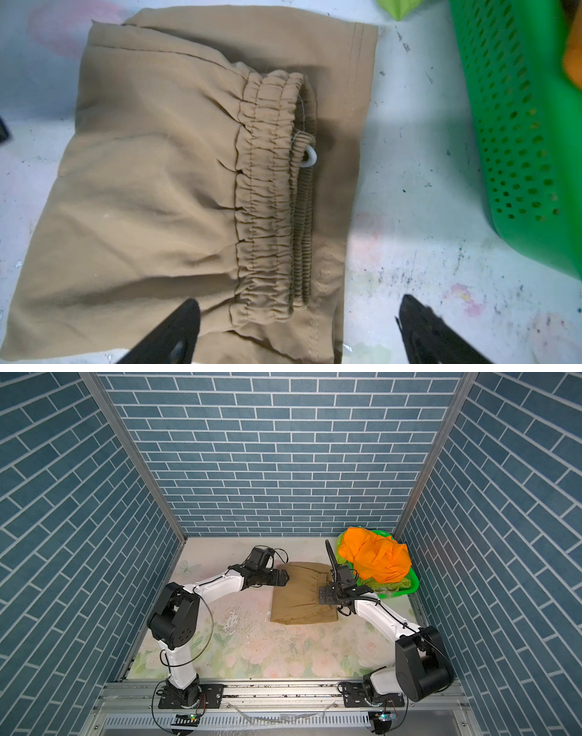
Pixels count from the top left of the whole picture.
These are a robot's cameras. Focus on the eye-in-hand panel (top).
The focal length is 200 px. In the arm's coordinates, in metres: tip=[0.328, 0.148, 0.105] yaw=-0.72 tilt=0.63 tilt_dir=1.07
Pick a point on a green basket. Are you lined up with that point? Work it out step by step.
Green basket: pixel (516, 141)
Going straight down, the gripper lands at: (307, 267)
Gap right in the picture: about 0.133 m
Gap up in the picture: about 0.081 m
Picture right, in the arm's axes = (cos(yaw), sin(yaw)) = (cos(-0.72), sin(-0.72)) = (0.752, -0.659)
Picture up, in the arm's axes = (-sin(yaw), cos(yaw)) = (0.659, 0.752)
Move = gap right * picture right + gap up * picture up = 0.133 * (0.752, -0.659) + 0.081 * (0.659, 0.752) = (0.153, -0.027) m
New position = tip + move = (0.328, 0.148) + (0.153, -0.027) = (0.481, 0.121) m
Length of the move = sqrt(0.153^2 + (-0.027)^2) = 0.155 m
Lined up (within 0.02 m)? 0.155 >= 0.02, so no
